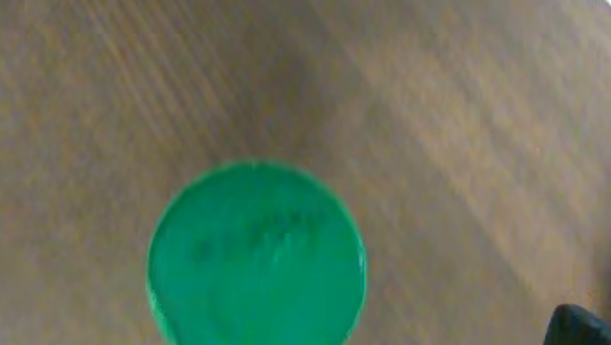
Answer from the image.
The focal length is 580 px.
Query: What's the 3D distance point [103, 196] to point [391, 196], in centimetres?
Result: ~13.3 centimetres
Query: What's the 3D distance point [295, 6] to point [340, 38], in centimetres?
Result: ~2.9 centimetres
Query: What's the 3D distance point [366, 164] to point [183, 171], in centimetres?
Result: ~8.7 centimetres
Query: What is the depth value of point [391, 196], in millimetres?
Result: ~279 millimetres
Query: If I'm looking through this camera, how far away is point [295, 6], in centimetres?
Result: ~29.6 centimetres
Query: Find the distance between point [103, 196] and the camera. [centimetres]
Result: ~25.1 centimetres
